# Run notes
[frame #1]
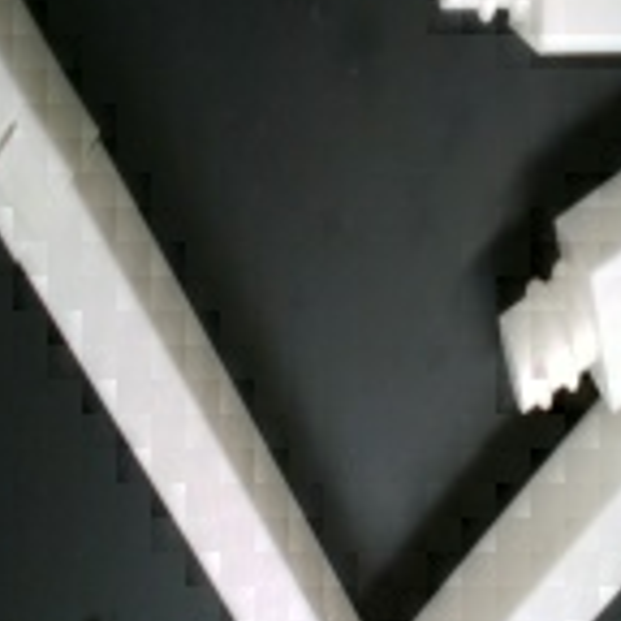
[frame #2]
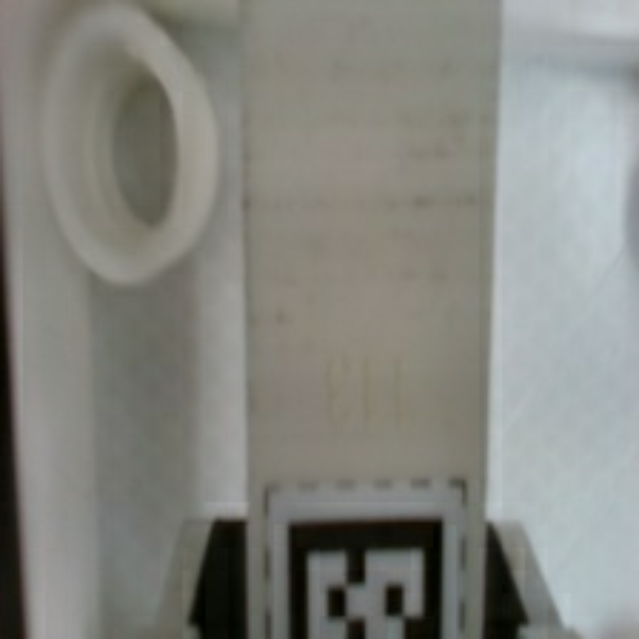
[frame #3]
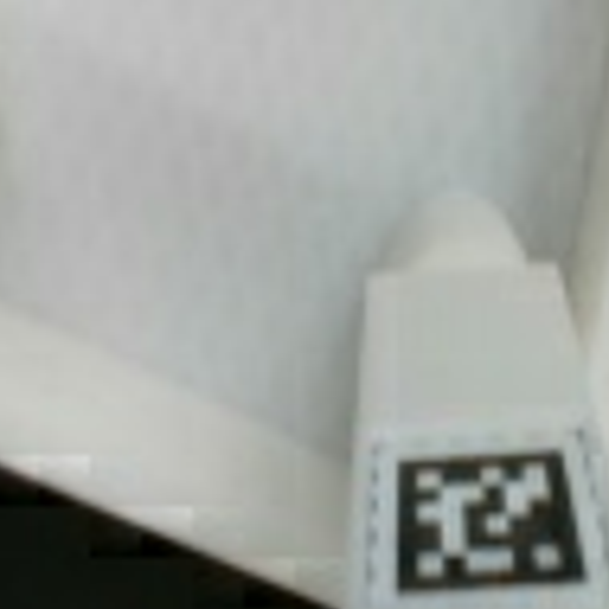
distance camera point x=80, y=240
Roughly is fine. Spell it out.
twenty centimetres

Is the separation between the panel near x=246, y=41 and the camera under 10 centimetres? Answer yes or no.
no

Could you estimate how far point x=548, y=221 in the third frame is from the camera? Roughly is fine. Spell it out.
nineteen centimetres

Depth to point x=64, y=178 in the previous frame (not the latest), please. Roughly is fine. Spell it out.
thirteen centimetres

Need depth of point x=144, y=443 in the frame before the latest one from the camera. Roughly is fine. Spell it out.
fourteen centimetres

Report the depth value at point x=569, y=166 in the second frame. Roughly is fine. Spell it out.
fourteen centimetres

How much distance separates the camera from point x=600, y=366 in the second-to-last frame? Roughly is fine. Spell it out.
fourteen centimetres

